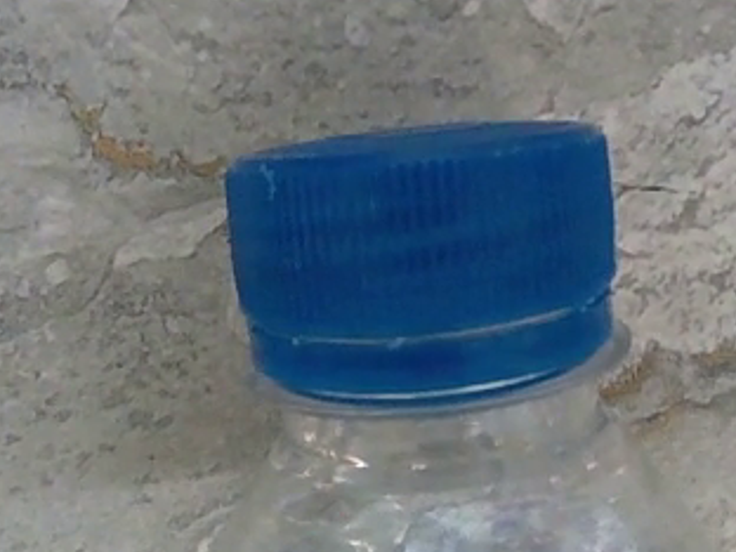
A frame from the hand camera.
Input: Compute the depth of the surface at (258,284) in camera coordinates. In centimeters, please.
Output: around 7.6 cm
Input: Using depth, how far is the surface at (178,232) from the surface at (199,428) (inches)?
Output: around 0.9 in
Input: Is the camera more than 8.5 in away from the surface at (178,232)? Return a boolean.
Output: false
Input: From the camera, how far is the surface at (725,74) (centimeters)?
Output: around 10.8 cm
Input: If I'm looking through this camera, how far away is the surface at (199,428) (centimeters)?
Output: around 11.5 cm
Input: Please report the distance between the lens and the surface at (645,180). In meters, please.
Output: around 0.110 m
